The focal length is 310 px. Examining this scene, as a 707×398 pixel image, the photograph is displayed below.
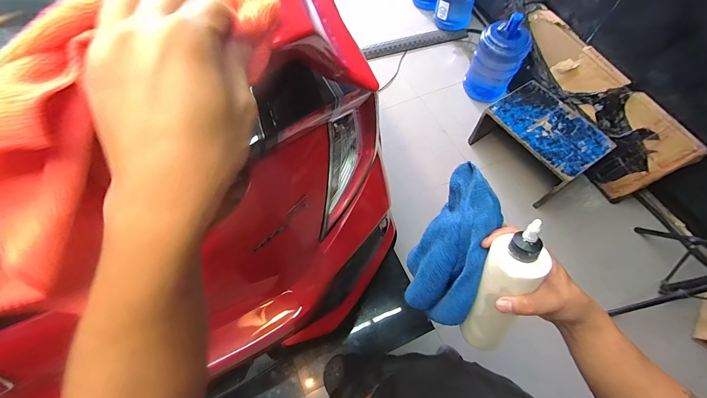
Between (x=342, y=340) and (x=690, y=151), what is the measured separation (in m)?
1.591

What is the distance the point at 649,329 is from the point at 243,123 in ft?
6.030

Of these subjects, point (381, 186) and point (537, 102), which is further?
point (537, 102)

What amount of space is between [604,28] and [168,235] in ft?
6.470

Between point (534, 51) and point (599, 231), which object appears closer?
point (599, 231)

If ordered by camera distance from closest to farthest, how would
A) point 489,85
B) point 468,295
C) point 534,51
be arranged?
point 468,295, point 534,51, point 489,85

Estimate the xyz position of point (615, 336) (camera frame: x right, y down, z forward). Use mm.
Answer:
(295, 155, 348)

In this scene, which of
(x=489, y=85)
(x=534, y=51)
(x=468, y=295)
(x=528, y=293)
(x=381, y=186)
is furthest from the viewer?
(x=489, y=85)

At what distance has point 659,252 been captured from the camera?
1363mm

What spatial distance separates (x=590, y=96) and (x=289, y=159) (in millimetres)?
1539

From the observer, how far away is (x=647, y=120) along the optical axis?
52.32 inches

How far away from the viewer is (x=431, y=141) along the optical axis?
6.124ft

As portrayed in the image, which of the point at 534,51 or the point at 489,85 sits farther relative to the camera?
the point at 489,85

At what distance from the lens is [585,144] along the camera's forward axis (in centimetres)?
139.5

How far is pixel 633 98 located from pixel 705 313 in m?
0.906

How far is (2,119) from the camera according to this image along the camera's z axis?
0.454ft

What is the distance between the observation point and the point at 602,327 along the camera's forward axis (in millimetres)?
351

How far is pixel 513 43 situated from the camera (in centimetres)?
156.6

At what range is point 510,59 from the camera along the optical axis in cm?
170.3

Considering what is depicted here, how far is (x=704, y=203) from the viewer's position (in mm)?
1285

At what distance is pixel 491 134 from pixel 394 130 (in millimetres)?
567

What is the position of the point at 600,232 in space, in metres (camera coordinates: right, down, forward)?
(1.188, 0.161, 1.490)

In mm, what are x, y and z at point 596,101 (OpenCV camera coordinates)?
(1156, -466, 1473)
